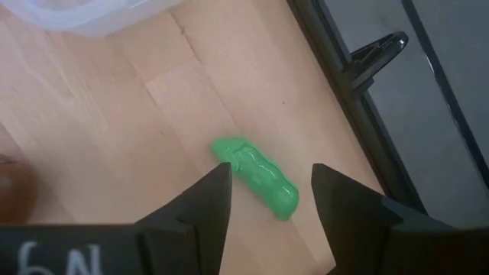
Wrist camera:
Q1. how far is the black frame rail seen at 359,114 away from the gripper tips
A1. The gap is 6 in.

